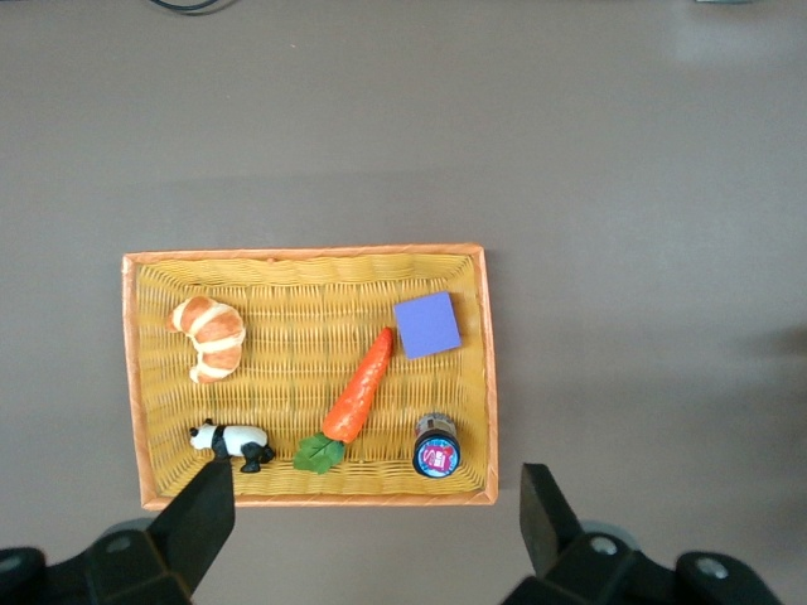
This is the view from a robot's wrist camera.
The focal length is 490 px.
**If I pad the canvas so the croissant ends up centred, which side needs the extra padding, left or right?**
Left

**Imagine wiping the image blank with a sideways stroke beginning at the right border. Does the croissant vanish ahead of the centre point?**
No

